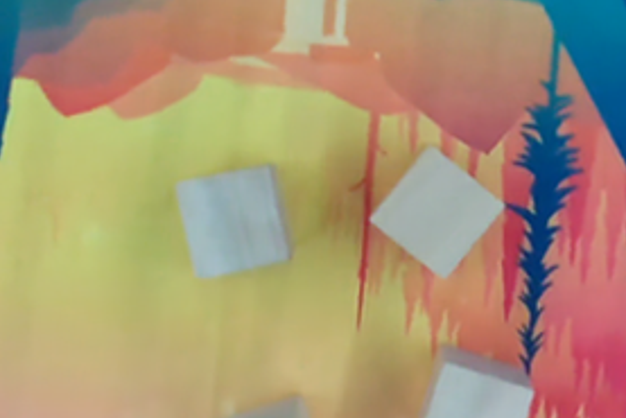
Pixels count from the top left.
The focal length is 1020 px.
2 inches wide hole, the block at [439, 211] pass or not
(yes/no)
Yes.
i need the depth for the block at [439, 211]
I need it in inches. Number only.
12.4
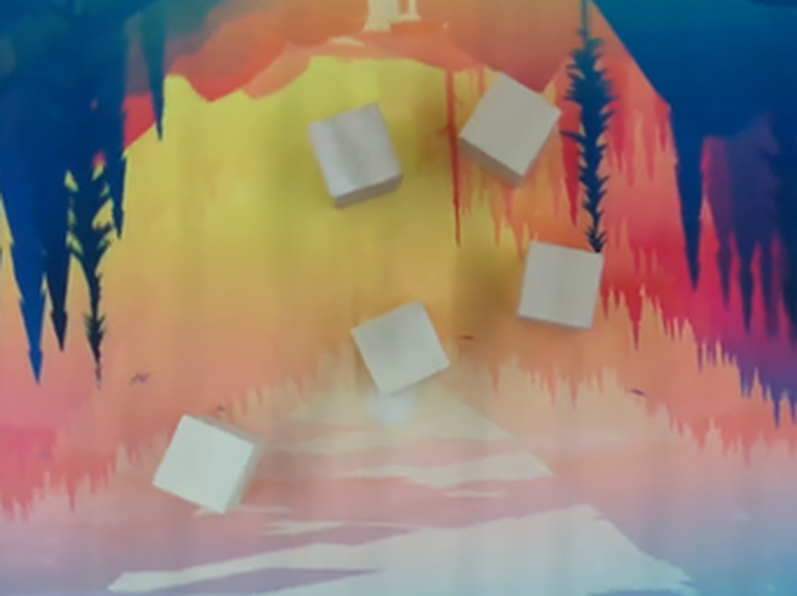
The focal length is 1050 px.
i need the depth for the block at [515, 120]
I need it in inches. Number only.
16.4
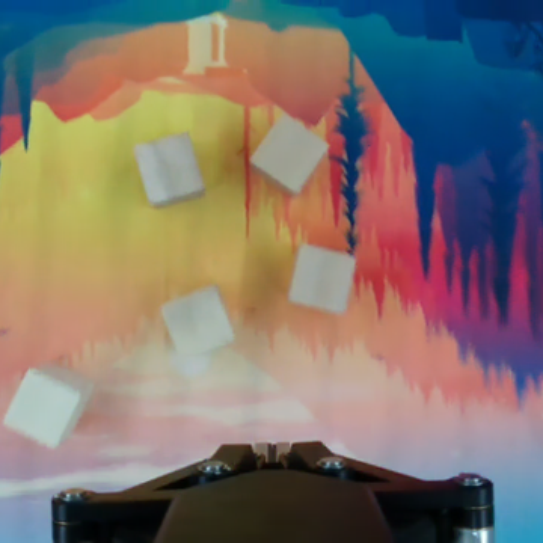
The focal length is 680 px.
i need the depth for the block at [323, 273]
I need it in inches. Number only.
14.0
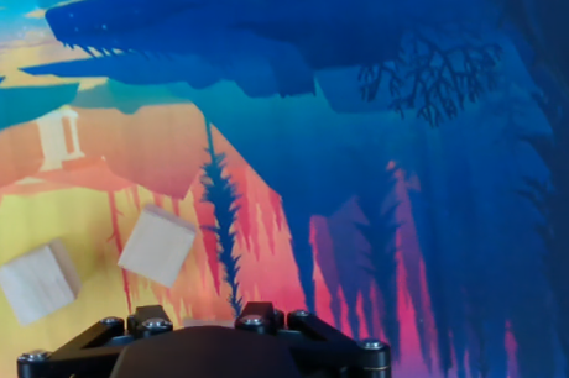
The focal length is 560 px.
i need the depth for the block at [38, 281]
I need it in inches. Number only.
11.0
